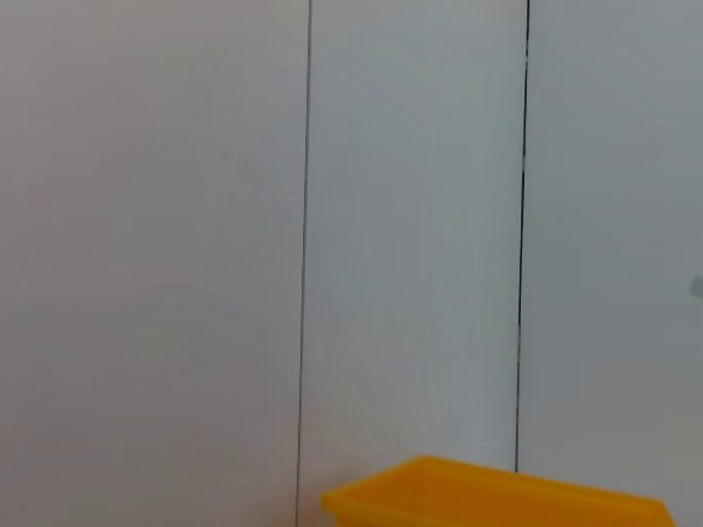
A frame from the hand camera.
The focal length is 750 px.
Prompt: Report the depth value at the yellow bin at (495, 510).
Response: 0.548 meters

Prompt: Report the point-to-point distance between the yellow bin at (495, 510) and the spot at pixel (58, 335).
Response: 0.331 meters

Prompt: From this vantage point, how far off is the spot at pixel (58, 335)?
Response: 0.399 meters

Prompt: distance the spot at pixel (361, 454) and the spot at pixel (377, 57)
Response: 0.333 meters

Prompt: In this image, which is closer: the spot at pixel (108, 402) or the spot at pixel (419, 148)?
Response: the spot at pixel (108, 402)

Prompt: Could you estimate how far the spot at pixel (377, 57) is from the camera?
Response: 0.633 meters

Prompt: Work out how far the spot at pixel (671, 464) is from the camera's viewpoint.
Response: 0.793 meters

Prompt: Measure the straight-line distance from the spot at pixel (671, 464) to the spot at pixel (229, 271).
Response: 0.547 meters

